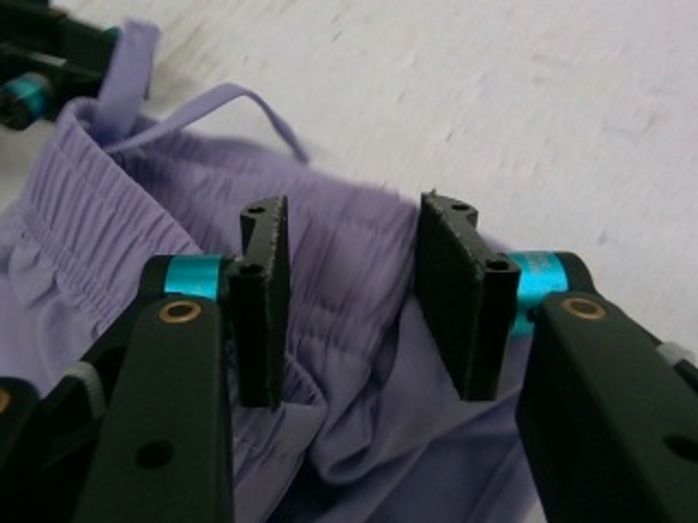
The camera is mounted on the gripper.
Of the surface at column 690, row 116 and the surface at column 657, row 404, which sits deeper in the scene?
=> surface at column 690, row 116
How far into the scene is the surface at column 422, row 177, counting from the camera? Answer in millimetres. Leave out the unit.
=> 159
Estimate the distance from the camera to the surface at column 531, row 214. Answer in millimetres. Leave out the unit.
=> 142
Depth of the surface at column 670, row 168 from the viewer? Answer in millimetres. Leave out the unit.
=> 137
